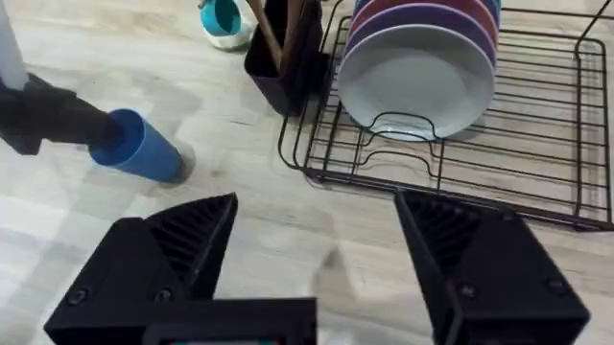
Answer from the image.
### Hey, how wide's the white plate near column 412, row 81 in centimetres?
17.1 centimeters.

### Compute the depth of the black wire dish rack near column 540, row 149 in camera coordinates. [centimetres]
45.5 centimeters.

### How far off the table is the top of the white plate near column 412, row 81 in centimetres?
15.7 centimeters.

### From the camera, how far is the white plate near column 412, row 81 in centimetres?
42.0 centimeters.

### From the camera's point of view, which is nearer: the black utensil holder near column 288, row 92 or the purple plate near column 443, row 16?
The purple plate.

